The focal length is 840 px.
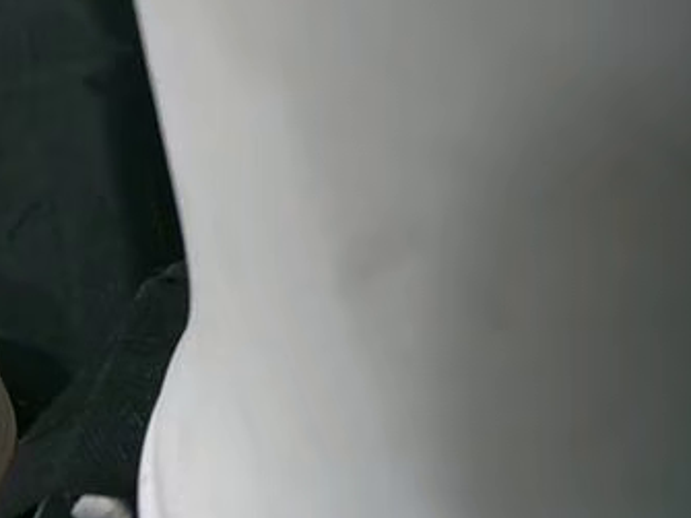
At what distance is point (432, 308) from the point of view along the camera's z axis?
0.048 meters

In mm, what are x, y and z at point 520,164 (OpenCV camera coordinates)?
(9, -5, 44)

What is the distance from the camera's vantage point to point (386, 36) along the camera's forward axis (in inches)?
1.73

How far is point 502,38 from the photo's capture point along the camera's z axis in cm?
4.2

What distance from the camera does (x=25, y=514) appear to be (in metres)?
0.065

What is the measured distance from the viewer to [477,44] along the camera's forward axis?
42 millimetres

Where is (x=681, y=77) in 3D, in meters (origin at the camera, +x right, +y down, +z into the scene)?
(0.018, -0.010, 0.043)

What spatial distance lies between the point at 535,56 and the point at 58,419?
51 mm

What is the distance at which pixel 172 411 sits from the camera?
70mm

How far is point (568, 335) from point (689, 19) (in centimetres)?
1.9

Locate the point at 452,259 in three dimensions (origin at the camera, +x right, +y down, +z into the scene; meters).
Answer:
(0.006, 0.000, 0.046)

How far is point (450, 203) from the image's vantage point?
4.5 cm

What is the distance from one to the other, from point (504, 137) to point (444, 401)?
0.017 meters

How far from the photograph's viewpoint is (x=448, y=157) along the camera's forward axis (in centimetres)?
4.4

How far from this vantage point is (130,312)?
3.32 inches

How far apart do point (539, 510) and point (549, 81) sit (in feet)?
0.093
